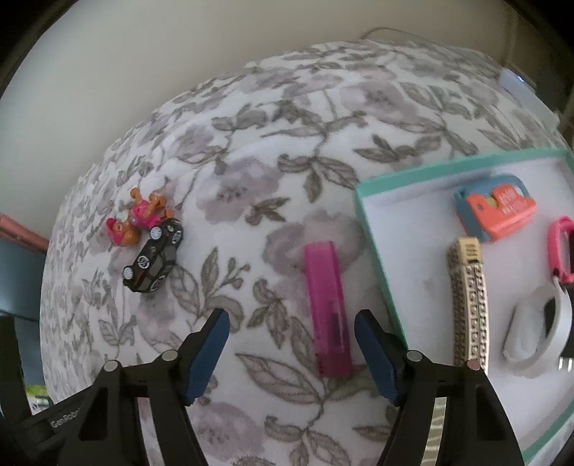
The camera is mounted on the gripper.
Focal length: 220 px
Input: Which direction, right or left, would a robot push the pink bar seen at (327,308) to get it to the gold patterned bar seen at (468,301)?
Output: Right
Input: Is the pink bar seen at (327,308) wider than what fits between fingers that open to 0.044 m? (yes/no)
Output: No
